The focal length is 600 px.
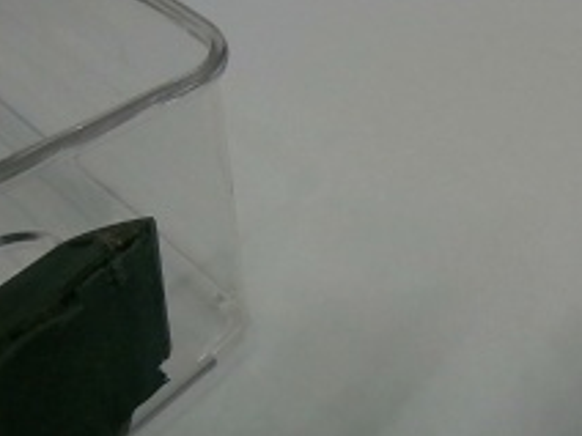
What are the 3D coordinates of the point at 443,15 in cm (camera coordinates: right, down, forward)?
(6.6, -8.9, 25.3)

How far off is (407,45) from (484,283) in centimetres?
11.8

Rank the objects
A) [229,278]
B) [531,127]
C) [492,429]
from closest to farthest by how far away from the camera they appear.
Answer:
[492,429] → [229,278] → [531,127]

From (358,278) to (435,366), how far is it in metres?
0.032

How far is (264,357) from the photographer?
14.8cm

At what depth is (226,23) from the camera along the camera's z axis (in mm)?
245

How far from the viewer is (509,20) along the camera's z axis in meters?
0.252

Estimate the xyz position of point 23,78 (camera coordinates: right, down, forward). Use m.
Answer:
(-0.088, -0.047, 0.220)

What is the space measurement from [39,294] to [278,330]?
0.285 ft

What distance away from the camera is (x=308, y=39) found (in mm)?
239

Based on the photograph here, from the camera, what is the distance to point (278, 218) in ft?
0.583

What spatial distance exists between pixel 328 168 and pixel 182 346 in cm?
7.2

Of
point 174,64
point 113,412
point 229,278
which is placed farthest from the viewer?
point 174,64

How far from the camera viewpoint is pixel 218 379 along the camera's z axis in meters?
0.145

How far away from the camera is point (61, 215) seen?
0.178m

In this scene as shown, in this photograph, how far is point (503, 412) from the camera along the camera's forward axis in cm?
13.5

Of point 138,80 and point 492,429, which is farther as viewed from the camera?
point 138,80

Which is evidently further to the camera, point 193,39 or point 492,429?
point 193,39

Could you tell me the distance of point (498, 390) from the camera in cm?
13.9

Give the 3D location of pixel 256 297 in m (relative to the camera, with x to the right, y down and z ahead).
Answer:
(-0.008, 0.021, 0.160)

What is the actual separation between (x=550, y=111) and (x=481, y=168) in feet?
0.151

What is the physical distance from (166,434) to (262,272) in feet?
0.155
